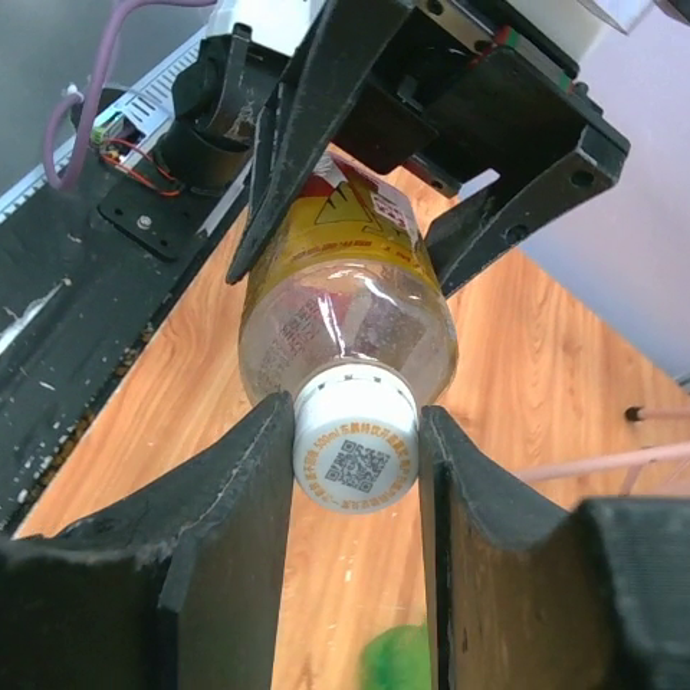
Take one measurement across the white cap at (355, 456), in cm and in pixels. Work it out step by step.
Physical size ≈ 3.4 cm
Endpoints: (355, 364), (355, 512)
Apparent size = 512 - 364 = 148 px
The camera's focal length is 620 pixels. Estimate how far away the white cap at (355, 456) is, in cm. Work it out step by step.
Distance = focal length × physical size / apparent size = 620 × 3.4 / 148 = 14.2 cm
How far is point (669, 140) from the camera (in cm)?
72.1
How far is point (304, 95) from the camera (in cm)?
20.1
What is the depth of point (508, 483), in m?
0.094
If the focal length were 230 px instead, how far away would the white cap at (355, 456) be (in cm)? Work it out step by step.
Distance = focal length × physical size / apparent size = 230 × 3.4 / 148 = 5.3 cm
